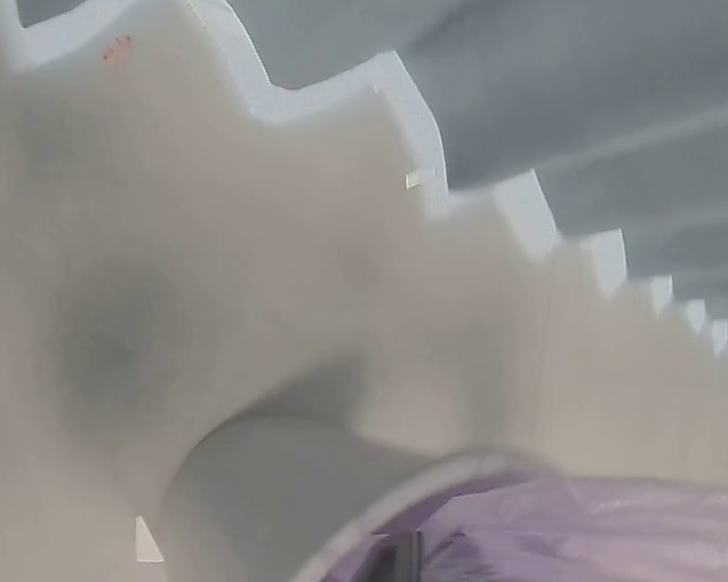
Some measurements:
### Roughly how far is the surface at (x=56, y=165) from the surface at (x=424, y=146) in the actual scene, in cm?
34.4

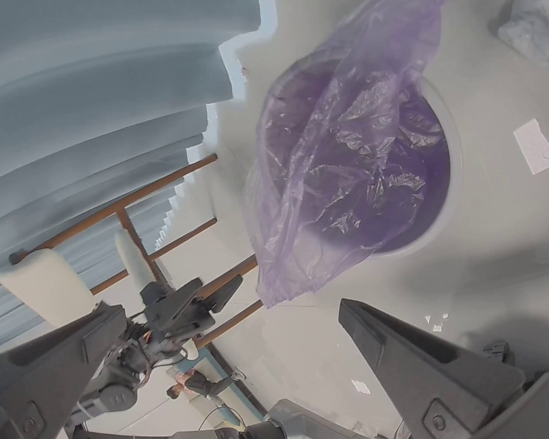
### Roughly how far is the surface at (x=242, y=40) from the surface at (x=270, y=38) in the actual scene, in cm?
9.2

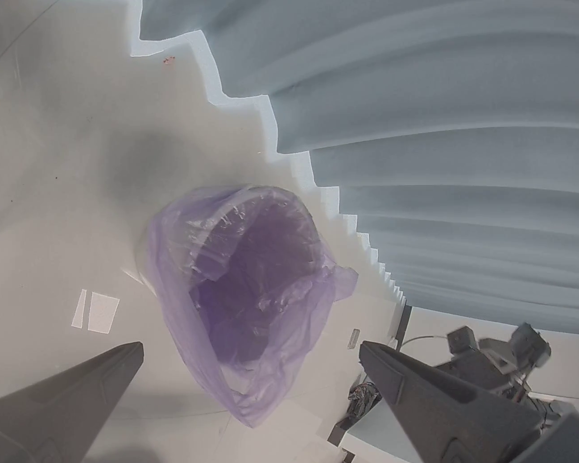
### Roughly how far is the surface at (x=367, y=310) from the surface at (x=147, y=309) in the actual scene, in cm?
128.0

